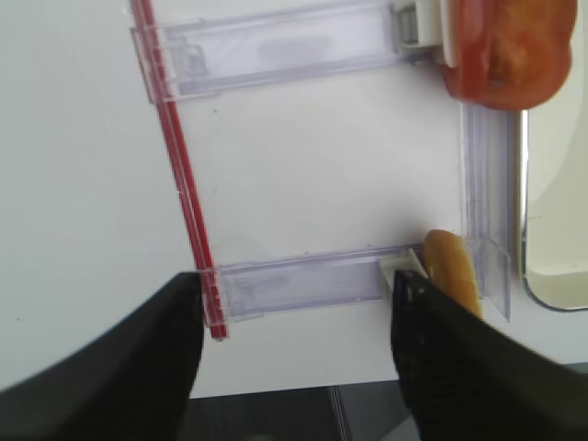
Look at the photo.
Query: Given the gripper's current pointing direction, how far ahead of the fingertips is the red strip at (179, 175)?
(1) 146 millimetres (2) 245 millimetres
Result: 1
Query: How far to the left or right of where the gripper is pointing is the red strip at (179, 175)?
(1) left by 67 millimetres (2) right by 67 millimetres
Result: 1
